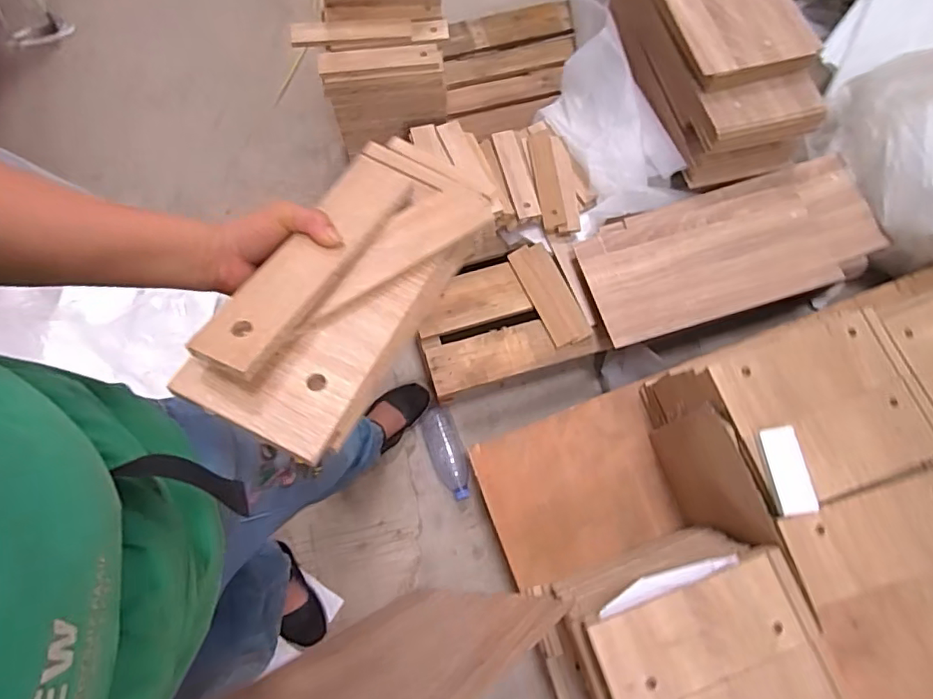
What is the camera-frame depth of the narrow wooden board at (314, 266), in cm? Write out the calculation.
Edge pixels: (394, 169), (216, 364)
True span across the line of sight ~ 21.9 cm
Apparent span = sqrt((394 - 216)**2 + (364 - 169)**2) = 264 px
Focal length ~ 550 px
Depth = focal length * true span / apparent span = 550 * 21.9 / 264 = 45.6 cm
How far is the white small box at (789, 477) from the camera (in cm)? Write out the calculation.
Edge pixels: (775, 427), (801, 515)
True span across the line of sight ~ 13.4 cm
Apparent span = sqrt((801 - 775)**2 + (515 - 427)**2) = 92 px
Depth = focal length * true span / apparent span = 550 * 13.4 / 92 = 80.1 cm
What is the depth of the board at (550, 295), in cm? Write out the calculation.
Edge pixels: (522, 246), (576, 342)
True span across the line of sight ~ 23.9 cm
Apparent span = sqrt((576 - 522)**2 + (342 - 246)**2) = 110 px
Depth = focal length * true span / apparent span = 550 * 23.9 / 110 = 119.5 cm
